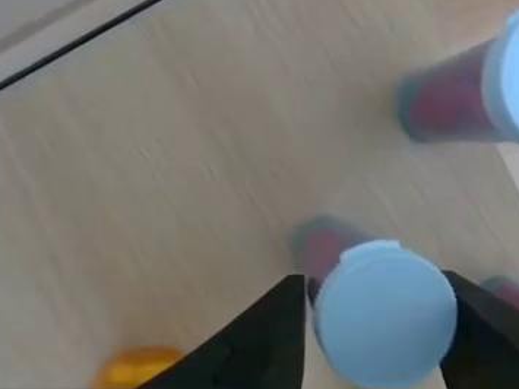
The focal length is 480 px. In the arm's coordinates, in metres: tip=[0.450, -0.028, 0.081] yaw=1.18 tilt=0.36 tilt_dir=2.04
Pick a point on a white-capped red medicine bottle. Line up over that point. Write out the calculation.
White-capped red medicine bottle: pixel (382, 310)
Going straight down, the gripper lands at: (367, 293)
Error right in the picture ≈ -0.006 m (as if seen from straight overhead; perspective puts the point's pixel right of the landing spot)
Error up in the picture ≈ 0.004 m
Picture right, in the arm's axes = (cos(yaw), sin(yaw)) = (cos(1.18), sin(1.18)) = (0.381, 0.925)
Picture up, in the arm's axes = (-sin(yaw), cos(yaw)) = (-0.925, 0.381)
Move = error right × picture right + error up × picture up = -0.006 × (0.381, 0.925) + 0.004 × (-0.925, 0.381) = (-0.006, -0.004) m
Target = tip + move = (0.450, -0.028) + (-0.006, -0.004) = (0.444, -0.032) m
Length of the move = √((-0.006)² + (-0.004)²) = 0.007 m
Lined up before moving (within 0.02 m)? 0.007 < 0.02, so yes
